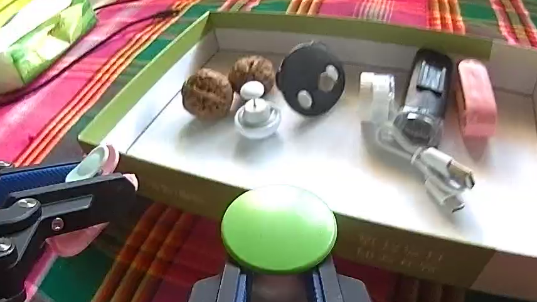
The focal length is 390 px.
Suppose the pink clip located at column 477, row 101 and the black round fob switched positions. On which side of the black round fob would the pink clip then be, right or left?
Left

If depth keying removed only the more distant of the green-capped knob and the pink clip, would the pink clip disappear from the picture?
Yes

Compared with the black round fob, does the green-capped knob need the focus ring turned more toward minimum focus?
Yes

If you convert top-origin pixel y to y-up coordinates using y' = height - y, which has the larger y', the pink clip or the green-capped knob?
The pink clip

Which of the pink clip or the green-capped knob leaves more empty space between itself and the bottom of the image?
The pink clip

